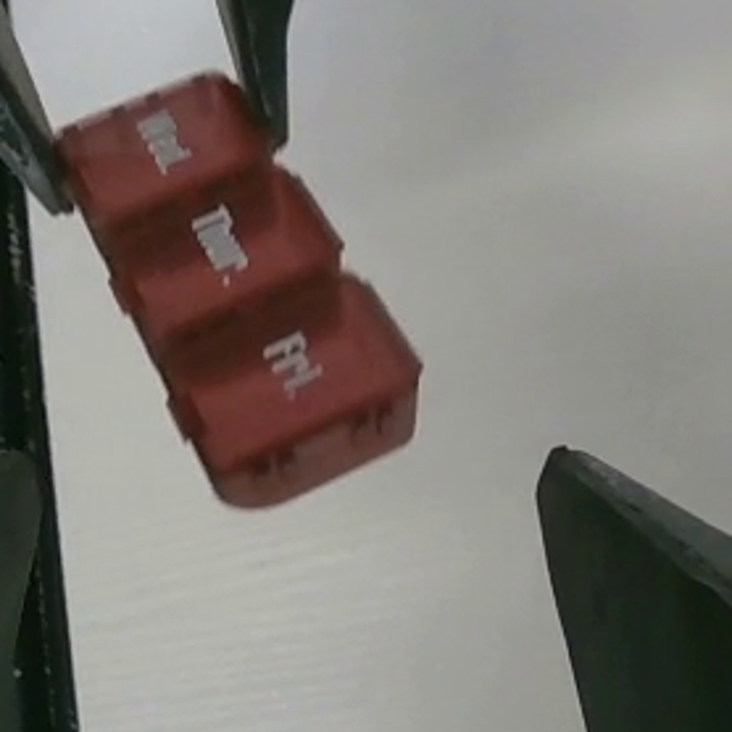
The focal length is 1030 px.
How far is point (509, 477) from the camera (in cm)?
36.3
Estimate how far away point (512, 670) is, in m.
0.347
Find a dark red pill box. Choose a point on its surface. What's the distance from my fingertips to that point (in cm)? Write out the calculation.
Where the fingertips would meet: at (285, 473), depth ≈ 14.9 cm
Dark red pill box: at (296, 396), depth ≈ 17.0 cm
Forward = object depth − fingertip depth = 17.0 − 14.9 = 2.1 cm
Right of the fingertips ≈ 0.2 cm
Down from the fingertips ≈ -1.0 cm
Straight-line distance = √(forward² + right² + down²) = √(2.1² + 0.2² + (-1.0)²) = 2.3 cm
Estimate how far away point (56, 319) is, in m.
0.420
